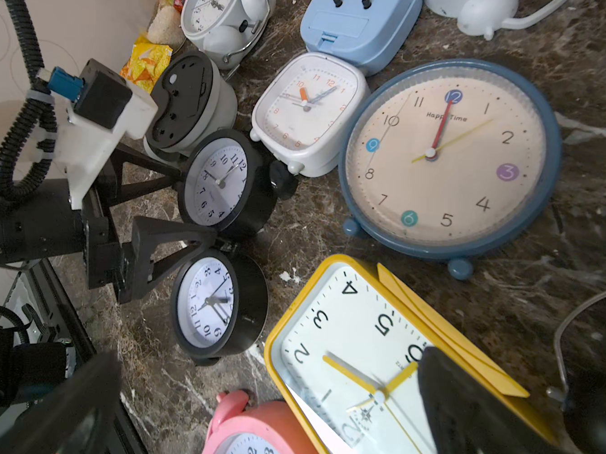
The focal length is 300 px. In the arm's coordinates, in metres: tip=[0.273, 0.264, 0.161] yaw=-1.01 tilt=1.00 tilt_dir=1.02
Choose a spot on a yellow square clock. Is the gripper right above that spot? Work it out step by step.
Yellow square clock: pixel (362, 360)
Spot straight below the gripper: (381, 346)
Offset right in the image ≈ -0.013 m
Offset up in the image ≈ -0.007 m
Image right, in the arm's axes = (cos(yaw), sin(yaw)) = (cos(-1.01), sin(-1.01)) = (0.532, -0.847)
Image up, in the arm's axes = (-sin(yaw), cos(yaw)) = (0.847, 0.532)
Move = offset right * image right + offset up * image up = -0.013 * (0.532, -0.847) + (-0.007) * (0.847, 0.532) = (-0.013, 0.007) m
New position = tip + move = (0.273, 0.264) + (-0.013, 0.007) = (0.260, 0.271) m
Length of the move = sqrt((-0.013)^2 + 0.007^2) = 0.015 m
Lined up (within 0.02 m)? 0.015 < 0.02, so yes
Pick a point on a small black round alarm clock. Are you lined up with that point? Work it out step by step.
Small black round alarm clock: pixel (218, 184)
Spot straight below the gripper: (381, 346)
Offset right in the image ≈ -0.141 m
Offset up in the image ≈ 0.133 m
Image right, in the arm's axes = (cos(yaw), sin(yaw)) = (cos(-1.01), sin(-1.01)) = (0.532, -0.847)
Image up, in the arm's axes = (-sin(yaw), cos(yaw)) = (0.847, 0.532)
Move = offset right * image right + offset up * image up = -0.141 * (0.532, -0.847) + 0.133 * (0.847, 0.532) = (0.038, 0.190) m
New position = tip + move = (0.273, 0.264) + (0.038, 0.190) = (0.311, 0.454) m
Length of the move = sqrt(0.038^2 + 0.190^2) = 0.194 m
Lined up (within 0.02 m)? 0.194 >= 0.02, so no
